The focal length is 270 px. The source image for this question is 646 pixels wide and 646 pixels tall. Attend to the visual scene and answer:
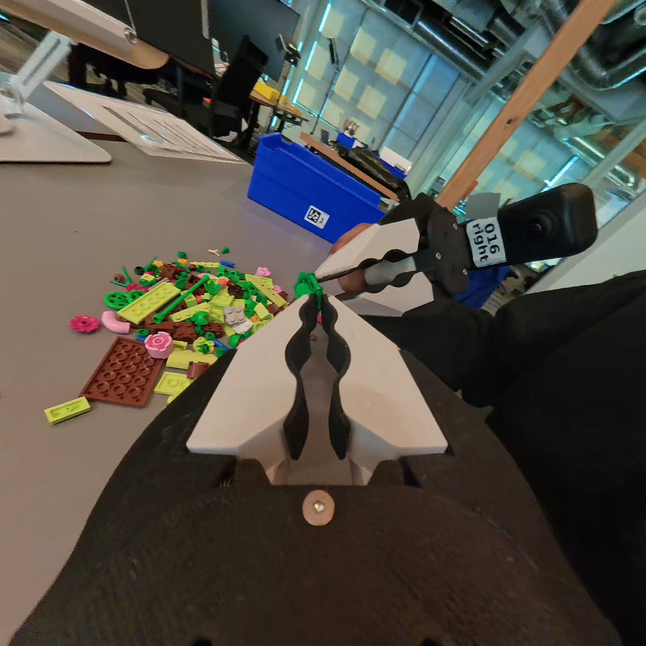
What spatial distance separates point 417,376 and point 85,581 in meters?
0.083

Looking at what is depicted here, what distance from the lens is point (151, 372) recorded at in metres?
0.181

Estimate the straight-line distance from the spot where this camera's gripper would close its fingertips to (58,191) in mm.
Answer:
307

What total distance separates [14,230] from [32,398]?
0.156 metres

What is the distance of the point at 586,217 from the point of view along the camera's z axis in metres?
0.166

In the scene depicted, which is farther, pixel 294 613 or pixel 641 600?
pixel 641 600

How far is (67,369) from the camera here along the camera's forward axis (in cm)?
16.0

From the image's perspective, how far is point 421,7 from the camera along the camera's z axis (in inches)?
176.85

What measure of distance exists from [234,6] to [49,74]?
6415 mm

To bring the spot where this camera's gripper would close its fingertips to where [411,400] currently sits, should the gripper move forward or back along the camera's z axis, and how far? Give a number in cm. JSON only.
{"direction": "back", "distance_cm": 7.7}

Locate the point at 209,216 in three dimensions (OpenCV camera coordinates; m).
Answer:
(-0.161, -0.151, 0.385)

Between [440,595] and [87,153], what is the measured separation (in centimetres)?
50.0

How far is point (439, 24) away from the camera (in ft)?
14.920

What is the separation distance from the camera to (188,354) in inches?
7.70

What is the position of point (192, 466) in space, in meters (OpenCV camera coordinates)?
(-0.029, 0.032, 0.060)

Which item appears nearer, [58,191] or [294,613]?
[294,613]

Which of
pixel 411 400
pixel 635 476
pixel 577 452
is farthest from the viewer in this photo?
pixel 577 452

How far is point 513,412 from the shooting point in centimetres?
29.5

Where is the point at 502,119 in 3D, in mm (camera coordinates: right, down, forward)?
(1485, -1682, 2238)

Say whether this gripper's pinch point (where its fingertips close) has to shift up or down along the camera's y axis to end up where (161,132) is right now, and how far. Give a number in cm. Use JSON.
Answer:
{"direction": "up", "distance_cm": 36.4}

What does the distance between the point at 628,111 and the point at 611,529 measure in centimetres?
486.5

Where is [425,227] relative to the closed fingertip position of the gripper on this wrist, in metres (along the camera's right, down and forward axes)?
(0.080, -0.060, 0.059)

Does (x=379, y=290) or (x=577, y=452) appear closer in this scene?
(x=379, y=290)

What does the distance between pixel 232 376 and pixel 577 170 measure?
6763 mm

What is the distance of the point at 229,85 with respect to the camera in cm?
182.1

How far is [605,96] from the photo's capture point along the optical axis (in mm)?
2981

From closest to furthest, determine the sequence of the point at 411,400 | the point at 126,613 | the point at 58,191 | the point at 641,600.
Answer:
the point at 126,613, the point at 411,400, the point at 641,600, the point at 58,191
